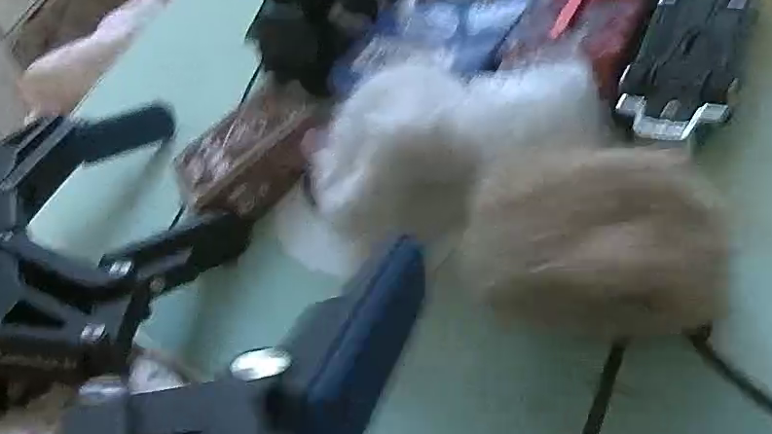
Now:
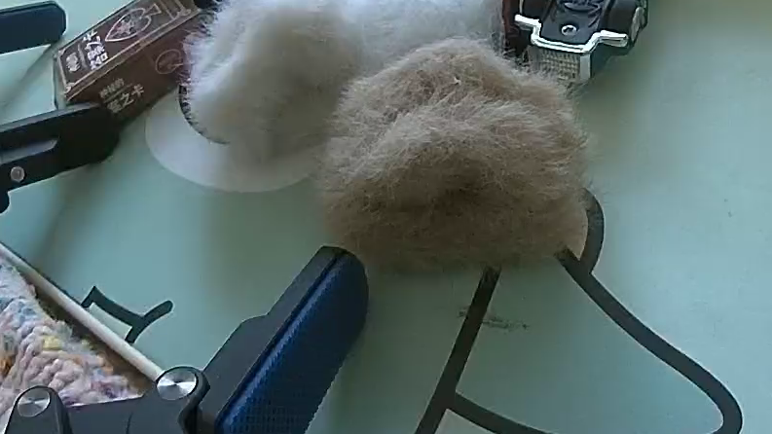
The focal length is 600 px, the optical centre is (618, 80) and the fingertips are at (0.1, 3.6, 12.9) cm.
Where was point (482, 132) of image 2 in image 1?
[601, 235]
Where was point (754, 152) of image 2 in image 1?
out of view
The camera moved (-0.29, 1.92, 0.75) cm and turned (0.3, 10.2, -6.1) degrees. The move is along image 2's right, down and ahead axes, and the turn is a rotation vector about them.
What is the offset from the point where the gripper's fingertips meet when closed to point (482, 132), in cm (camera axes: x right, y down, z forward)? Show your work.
Same point in image 1: (601, 235)
Lens distortion: small
Without the rotation = (601, 235) rotated by (-0.3, -10.2, 6.1) degrees = (475, 234)
Shift in y = 234 - 132 = 102 px
Pixels from centre = 234 - 80 = 154 px
Depth = (focal length · move down - pixels from centre · move ahead) / shift = (600 · 1.92 - 154 · 0.75) / 102 = (1152 - 115.5) / 102 = 1036.5 / 102 = 10.2 cm
Right of the camera = (x - centre x) · depth / focal length = (482 - 618) · 10.2 / 600 = -2.3 cm
Down from the camera = (y - centre y) · depth / focal length = (132 - 80) · 10.2 / 600 = 0.9 cm
Offset = (right, down, depth) - fingertips = (-2.3, 0.9, 10.2) - (0.1, 3.6, 12.9) = (-2.4, -2.7, -2.7) cm
Would closing now pinch that exact spot? no
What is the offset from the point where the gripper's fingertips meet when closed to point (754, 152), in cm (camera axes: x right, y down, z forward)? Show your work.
Same point in image 1: out of view, so can't triangulate
Estimated depth ≈ 13.5 cm
Right of the camera = (x - centre x) · depth / focal length = (754 - 618) · 13.5 / 600 = 3.1 cm
Down from the camera = (y - centre y) · depth / focal length = (152 - 80) · 13.5 / 600 = 1.6 cm
Offset = (right, down, depth) - fingertips = (3.1, 1.6, 13.5) - (0.1, 3.6, 12.9) = (3.0, -2.0, 0.6) cm
Would closing now pinch that exact spot? maybe
